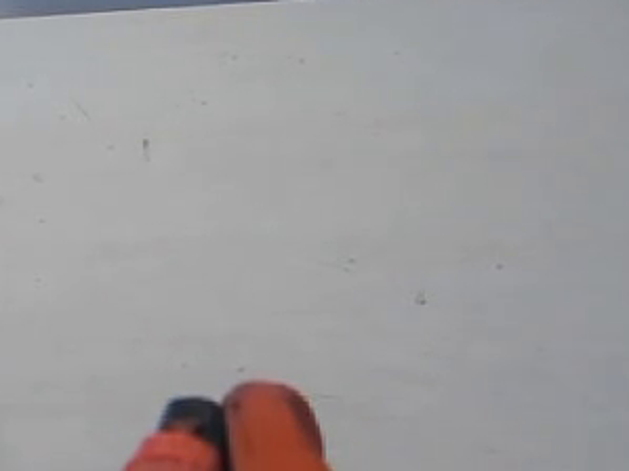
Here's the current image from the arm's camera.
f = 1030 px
The spot at (369,87) appears at a camera distance of 57.1 cm.
The spot at (581,469) lies at roughly 35.7 cm from the camera.
The depth at the spot at (381,41) is 61.9 cm.
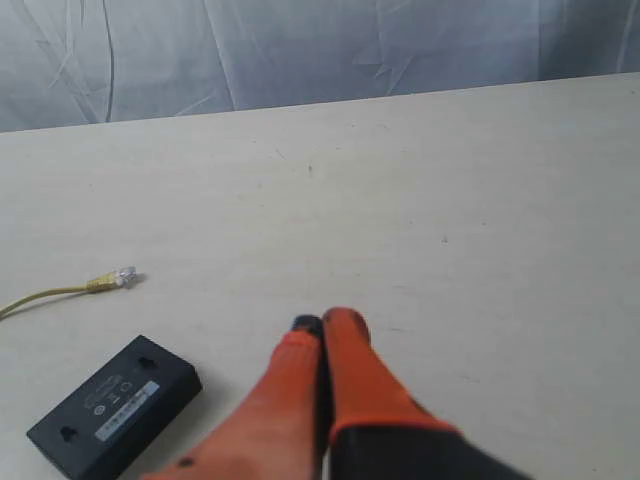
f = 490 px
The box near (111,404) appears at a camera distance of 29.2 cm.
The spot at (113,66) lies at roughly 77.8 cm from the camera.
The depth at the spot at (426,395) is 30.1 cm.
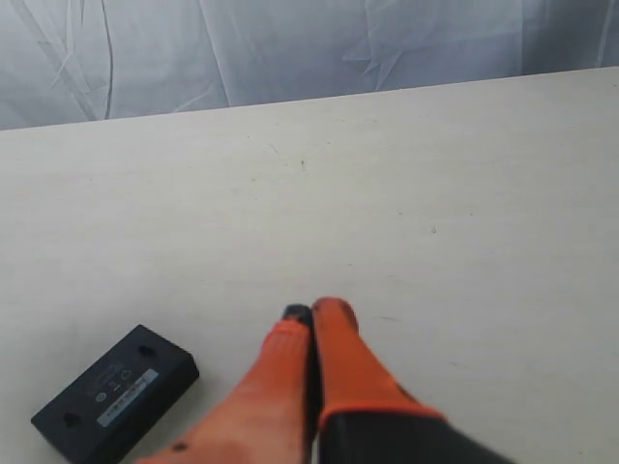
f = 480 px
The spot at (402,415) appears at a camera distance of 7.1 cm.
The black network box near (112,391) lies at roughly 29.9 cm from the camera.
The depth at the spot at (417,46) is 71.9 cm.
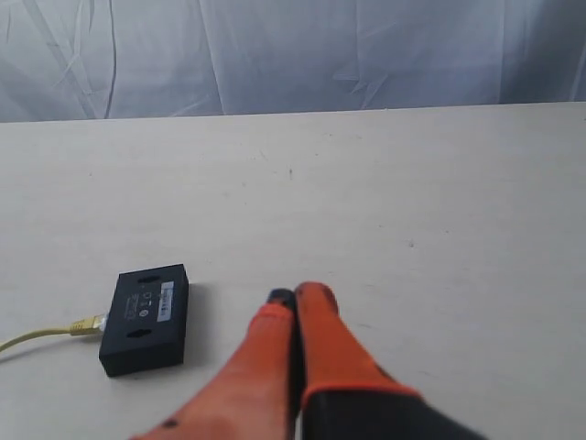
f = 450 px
The spot at (238,331) appears at a camera distance of 33.6 cm.
The spot at (416,47) lies at roughly 71.1 cm from the camera.
The depth at the box near (147,315) is 32.9 cm.
